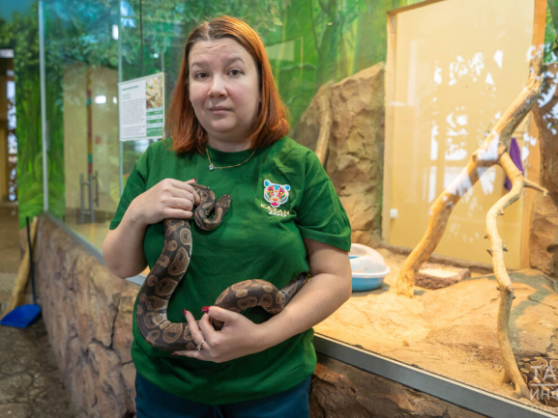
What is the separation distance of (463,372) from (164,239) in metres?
1.05

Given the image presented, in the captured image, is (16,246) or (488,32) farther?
(16,246)

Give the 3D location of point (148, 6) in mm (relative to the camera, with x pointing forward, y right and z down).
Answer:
(3008, -926, -1440)

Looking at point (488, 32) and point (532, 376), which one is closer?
point (532, 376)

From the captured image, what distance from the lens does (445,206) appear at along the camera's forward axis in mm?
2057

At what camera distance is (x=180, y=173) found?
127 centimetres

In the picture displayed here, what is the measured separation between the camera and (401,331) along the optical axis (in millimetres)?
1840

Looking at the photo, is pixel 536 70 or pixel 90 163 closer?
pixel 536 70

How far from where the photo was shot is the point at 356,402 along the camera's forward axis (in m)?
1.53

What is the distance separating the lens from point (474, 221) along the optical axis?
193 centimetres

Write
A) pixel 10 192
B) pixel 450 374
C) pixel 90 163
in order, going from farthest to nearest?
pixel 10 192, pixel 90 163, pixel 450 374

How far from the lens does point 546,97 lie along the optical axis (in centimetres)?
148

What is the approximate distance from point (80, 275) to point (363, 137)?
7.82 ft

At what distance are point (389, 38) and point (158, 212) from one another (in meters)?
2.06

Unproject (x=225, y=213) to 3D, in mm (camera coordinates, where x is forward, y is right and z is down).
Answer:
(1184, -148, 13)

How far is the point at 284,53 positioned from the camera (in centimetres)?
311

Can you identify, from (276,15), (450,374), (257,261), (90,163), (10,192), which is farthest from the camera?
(10,192)

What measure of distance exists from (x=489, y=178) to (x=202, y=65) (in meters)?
1.30

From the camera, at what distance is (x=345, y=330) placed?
1824mm

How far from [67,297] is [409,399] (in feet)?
10.6

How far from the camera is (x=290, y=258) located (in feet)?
3.83

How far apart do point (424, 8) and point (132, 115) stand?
6.21 feet

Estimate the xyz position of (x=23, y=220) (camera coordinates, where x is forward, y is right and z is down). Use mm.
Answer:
(6050, -3638, 165)
